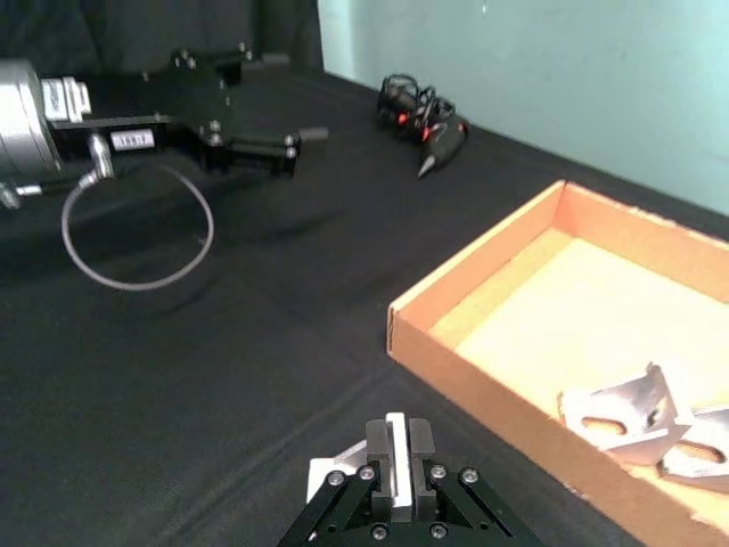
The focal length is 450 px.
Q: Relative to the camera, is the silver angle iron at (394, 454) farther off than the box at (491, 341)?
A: no
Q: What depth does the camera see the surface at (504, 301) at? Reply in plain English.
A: The surface at (504, 301) sits about 30.1 centimetres away.
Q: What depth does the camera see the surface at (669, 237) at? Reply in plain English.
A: Roughly 31.0 centimetres.
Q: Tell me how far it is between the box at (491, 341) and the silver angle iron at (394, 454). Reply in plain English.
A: Best guess: 14.7 centimetres.
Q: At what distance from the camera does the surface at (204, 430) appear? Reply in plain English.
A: The depth is 22.8 centimetres.
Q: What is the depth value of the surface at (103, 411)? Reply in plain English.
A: 23.5 centimetres.
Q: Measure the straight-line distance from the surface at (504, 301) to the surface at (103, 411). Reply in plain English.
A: It comes to 24.7 centimetres.
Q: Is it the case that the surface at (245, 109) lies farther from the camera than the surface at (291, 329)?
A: yes
